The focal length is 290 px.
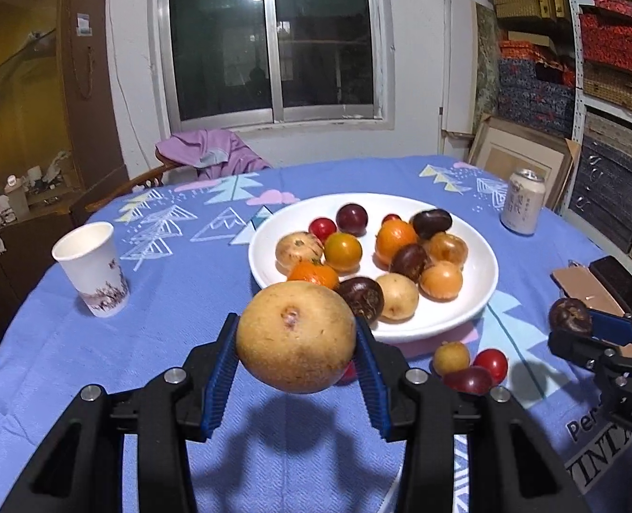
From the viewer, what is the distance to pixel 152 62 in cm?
97.9

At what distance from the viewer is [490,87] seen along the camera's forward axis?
1243 millimetres

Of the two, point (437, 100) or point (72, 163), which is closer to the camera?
point (72, 163)

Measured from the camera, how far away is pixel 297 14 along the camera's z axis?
3.544ft

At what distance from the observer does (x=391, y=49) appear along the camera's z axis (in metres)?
1.158

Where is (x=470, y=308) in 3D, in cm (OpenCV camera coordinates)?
(12.8, 4.3, 21.5)

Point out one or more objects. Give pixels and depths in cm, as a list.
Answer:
- tan round fruit [296,335]: 9.2 cm

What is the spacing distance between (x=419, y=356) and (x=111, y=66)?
62.23 inches

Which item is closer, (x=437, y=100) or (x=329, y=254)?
(x=329, y=254)

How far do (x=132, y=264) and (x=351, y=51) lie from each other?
148.0 cm

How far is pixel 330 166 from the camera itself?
1.940ft

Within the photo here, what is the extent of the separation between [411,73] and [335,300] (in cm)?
154.6

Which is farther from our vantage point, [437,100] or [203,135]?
[437,100]

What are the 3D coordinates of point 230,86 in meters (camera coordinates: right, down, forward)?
(-0.419, -0.864, 1.249)

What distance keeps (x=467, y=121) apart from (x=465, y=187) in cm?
120.3

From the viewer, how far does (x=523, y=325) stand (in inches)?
8.93

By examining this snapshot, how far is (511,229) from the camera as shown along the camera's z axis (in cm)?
37.6

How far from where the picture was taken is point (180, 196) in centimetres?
51.1
